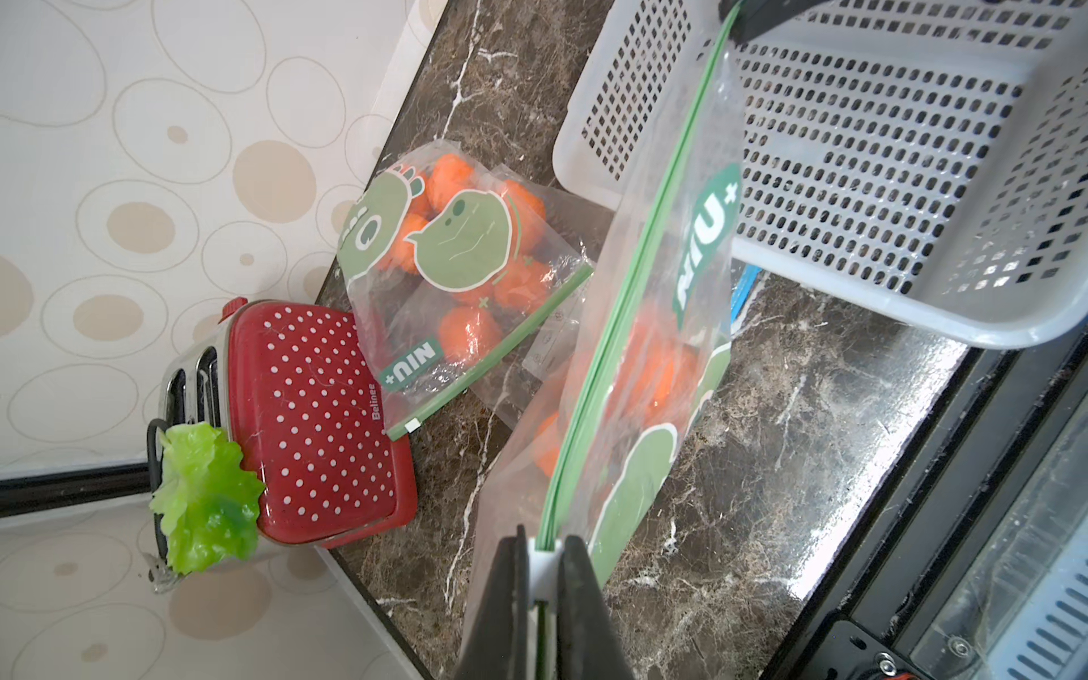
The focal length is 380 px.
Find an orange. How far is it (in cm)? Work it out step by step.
Location: (470, 334)
Opposite edges: (444, 352), (490, 315)
Size in pixels = sqrt((490 - 444)^2 + (352 - 315)^2) = 59 px
True size ≈ 5.9 cm
Depth = focal length * true size / size in pixels = 380 * 5.9 / 59 = 38.0 cm
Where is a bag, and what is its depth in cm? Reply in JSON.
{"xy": [459, 267], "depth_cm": 39.5}
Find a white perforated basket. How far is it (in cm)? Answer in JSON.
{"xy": [916, 133], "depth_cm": 31.6}
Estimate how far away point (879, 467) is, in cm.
30.8
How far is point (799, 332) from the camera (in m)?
0.340
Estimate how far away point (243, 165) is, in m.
0.503
